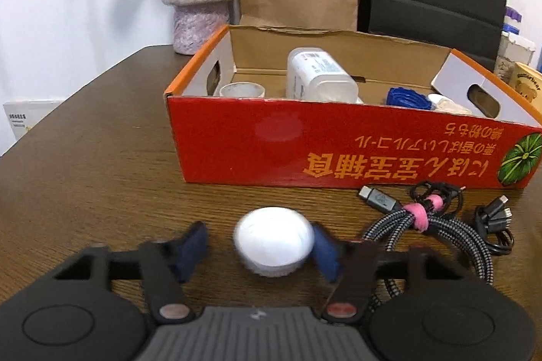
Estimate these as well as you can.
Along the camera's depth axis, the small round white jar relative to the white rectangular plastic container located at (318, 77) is closer.
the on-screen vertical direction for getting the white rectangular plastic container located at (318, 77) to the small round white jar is down
